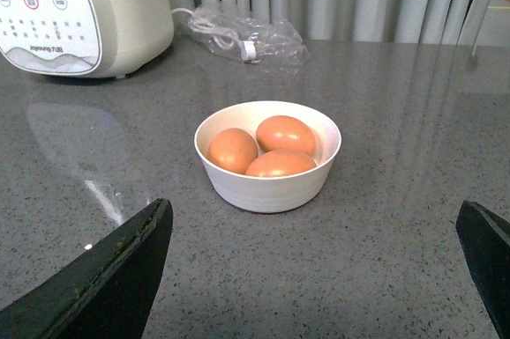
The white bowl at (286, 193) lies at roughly 25 cm from the camera.
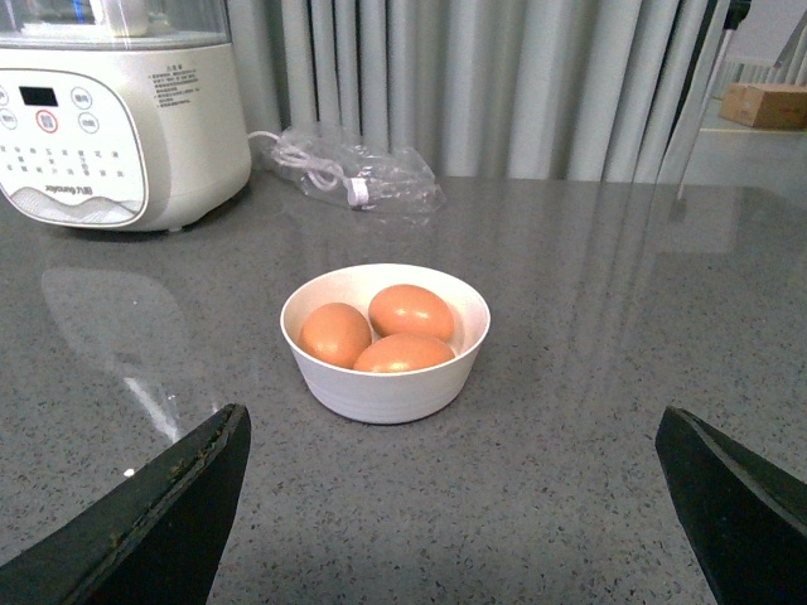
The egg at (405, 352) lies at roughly 26 cm from the camera.
